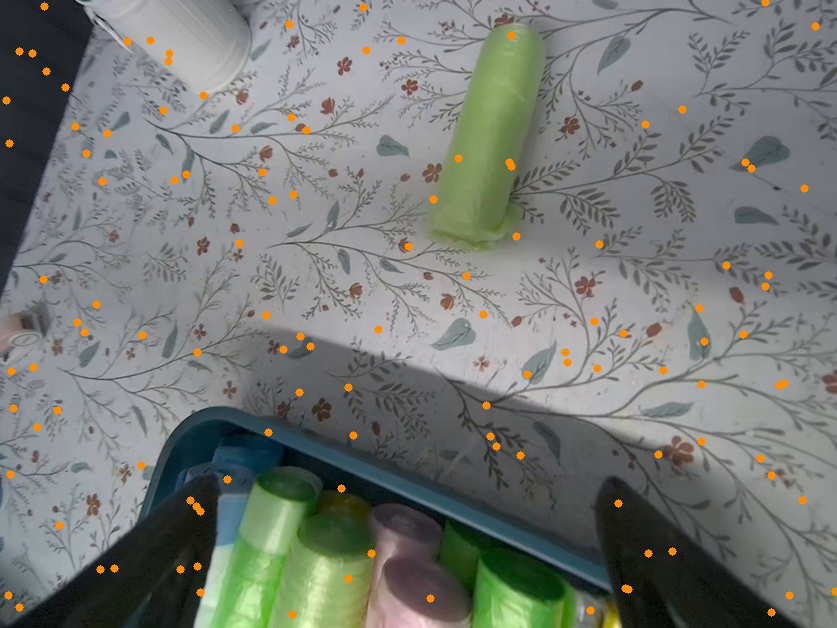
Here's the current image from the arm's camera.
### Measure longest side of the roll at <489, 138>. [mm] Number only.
152

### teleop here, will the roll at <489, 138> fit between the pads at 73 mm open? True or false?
True

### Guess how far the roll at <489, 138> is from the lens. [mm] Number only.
255

